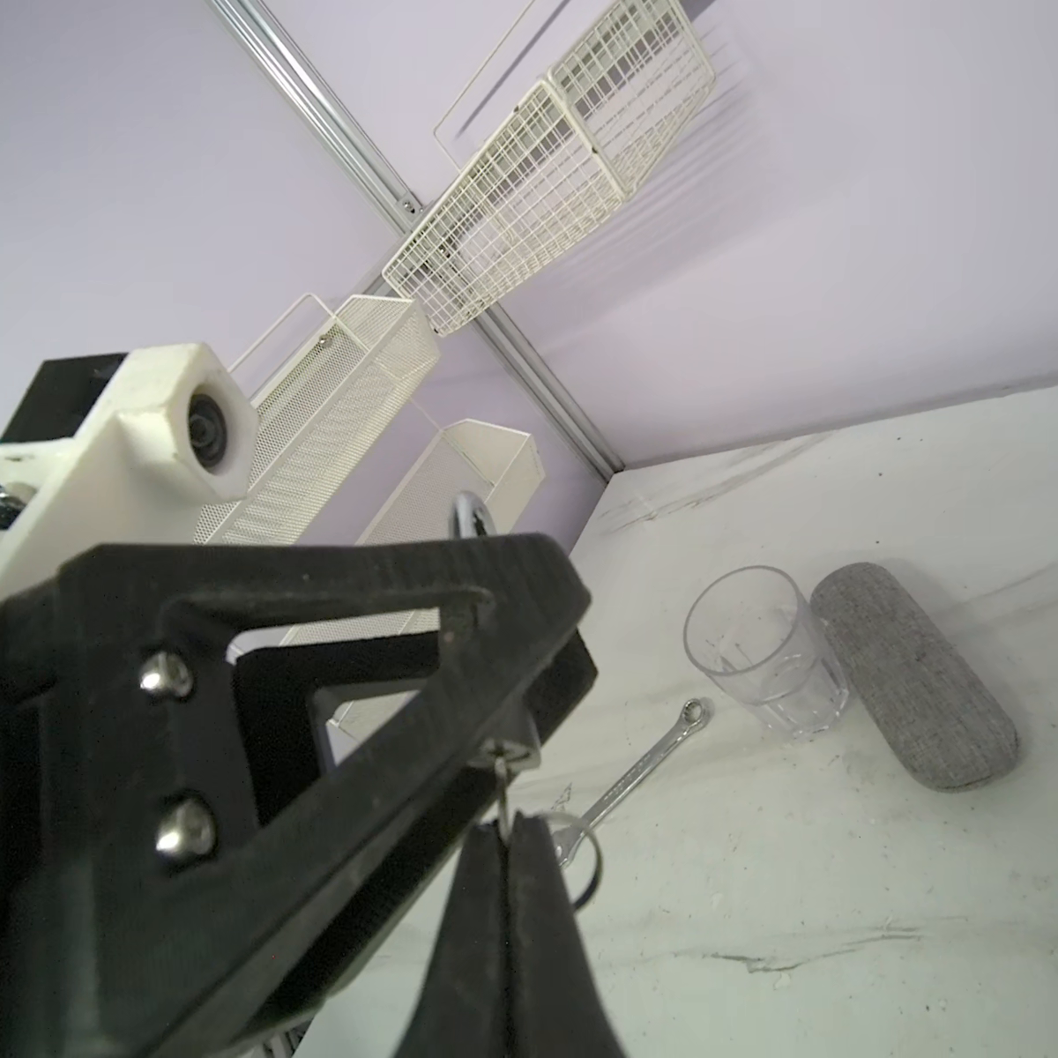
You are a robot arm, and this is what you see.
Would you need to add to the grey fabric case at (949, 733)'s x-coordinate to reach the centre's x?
no
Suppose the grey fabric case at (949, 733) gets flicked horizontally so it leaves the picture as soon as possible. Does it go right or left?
right
